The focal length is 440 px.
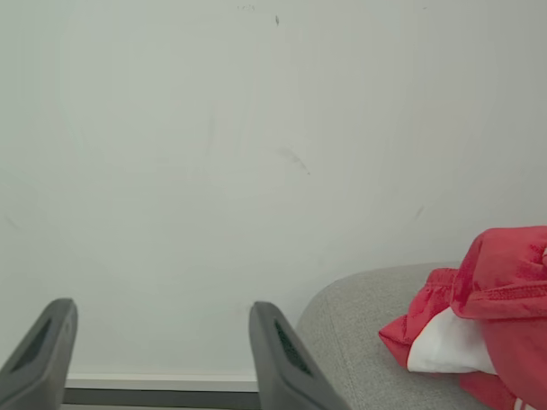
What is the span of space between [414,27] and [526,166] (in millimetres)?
224

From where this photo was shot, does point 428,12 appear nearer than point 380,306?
No

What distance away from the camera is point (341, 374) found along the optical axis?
1.208 feet

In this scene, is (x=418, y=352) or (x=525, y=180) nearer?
(x=418, y=352)

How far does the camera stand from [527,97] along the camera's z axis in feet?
1.99

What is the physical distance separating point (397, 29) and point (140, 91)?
307mm

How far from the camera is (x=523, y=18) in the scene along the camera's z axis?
0.58 meters

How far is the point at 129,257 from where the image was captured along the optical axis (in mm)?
638

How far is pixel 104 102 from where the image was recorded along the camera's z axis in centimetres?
57.2

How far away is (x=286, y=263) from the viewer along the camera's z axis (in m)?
0.66

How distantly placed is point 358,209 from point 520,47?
0.24 meters

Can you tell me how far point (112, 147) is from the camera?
1.934 feet

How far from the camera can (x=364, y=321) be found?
1.354ft

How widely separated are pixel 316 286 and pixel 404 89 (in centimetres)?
27.8

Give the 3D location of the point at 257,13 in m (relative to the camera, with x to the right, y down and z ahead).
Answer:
(-0.024, -0.219, 0.559)

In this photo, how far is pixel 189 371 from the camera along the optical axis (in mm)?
708

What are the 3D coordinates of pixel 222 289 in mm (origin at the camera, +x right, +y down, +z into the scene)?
(-78, 127, 662)

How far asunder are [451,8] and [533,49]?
104 millimetres

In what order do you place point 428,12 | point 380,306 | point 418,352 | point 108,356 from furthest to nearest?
point 108,356 → point 428,12 → point 380,306 → point 418,352

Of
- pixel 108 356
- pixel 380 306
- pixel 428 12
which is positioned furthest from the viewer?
pixel 108 356

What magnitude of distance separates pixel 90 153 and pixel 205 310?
0.29 meters

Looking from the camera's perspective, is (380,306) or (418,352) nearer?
(418,352)

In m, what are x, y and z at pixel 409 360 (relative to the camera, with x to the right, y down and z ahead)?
(0.091, 0.106, 0.311)
